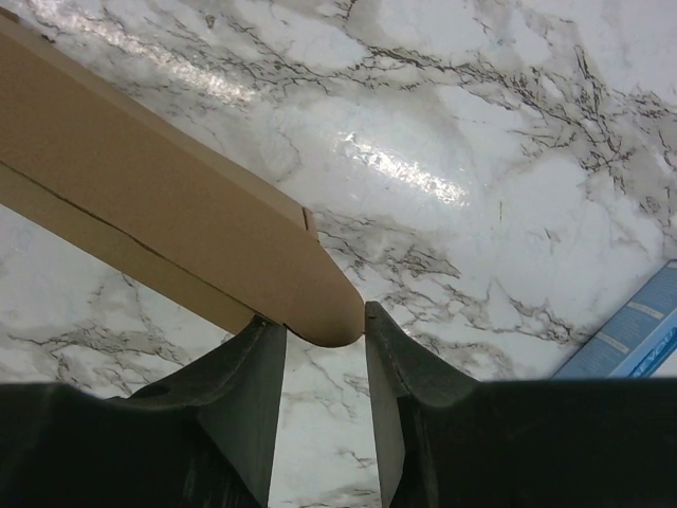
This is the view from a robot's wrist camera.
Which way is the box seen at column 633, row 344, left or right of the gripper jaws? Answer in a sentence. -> Aligning the TCP with the box seen at column 633, row 344 requires a shift to the right.
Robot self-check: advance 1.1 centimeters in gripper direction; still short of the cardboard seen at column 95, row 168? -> Yes.
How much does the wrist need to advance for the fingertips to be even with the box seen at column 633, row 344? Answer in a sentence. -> Projected onto the approach axis, the distance from the fingertips to the box seen at column 633, row 344 comes to 4.4 centimeters.
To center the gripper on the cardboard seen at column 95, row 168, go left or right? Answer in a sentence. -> For alignment with the cardboard seen at column 95, row 168, the direction of travel is left.
